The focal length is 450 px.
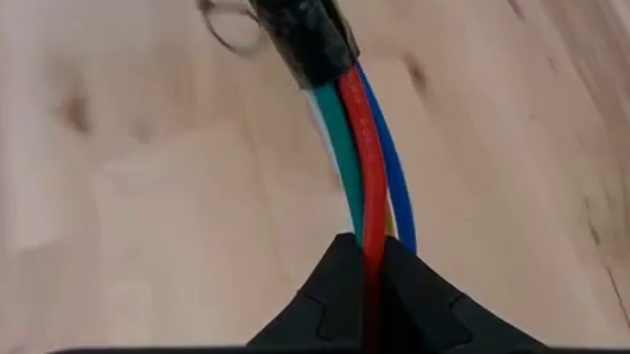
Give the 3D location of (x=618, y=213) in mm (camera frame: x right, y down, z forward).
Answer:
(152, 18, 218)

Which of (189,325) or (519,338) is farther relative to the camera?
(189,325)

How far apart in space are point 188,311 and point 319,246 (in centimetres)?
6.9

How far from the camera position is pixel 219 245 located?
0.23 meters

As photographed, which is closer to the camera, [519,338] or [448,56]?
[519,338]

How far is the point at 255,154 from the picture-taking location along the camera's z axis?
240 millimetres

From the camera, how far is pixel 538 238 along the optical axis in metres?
0.22

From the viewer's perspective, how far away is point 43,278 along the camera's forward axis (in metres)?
0.23

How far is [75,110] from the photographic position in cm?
25.6

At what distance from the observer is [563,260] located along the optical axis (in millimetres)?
211

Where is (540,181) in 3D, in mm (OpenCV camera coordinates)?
(116, 2, 226)

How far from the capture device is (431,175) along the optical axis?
0.756 ft

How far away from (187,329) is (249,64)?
145mm

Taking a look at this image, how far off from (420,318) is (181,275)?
0.578 feet

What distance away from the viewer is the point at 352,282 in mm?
79

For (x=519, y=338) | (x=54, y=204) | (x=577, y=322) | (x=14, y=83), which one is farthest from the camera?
(x=14, y=83)

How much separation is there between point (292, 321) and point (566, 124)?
0.22m
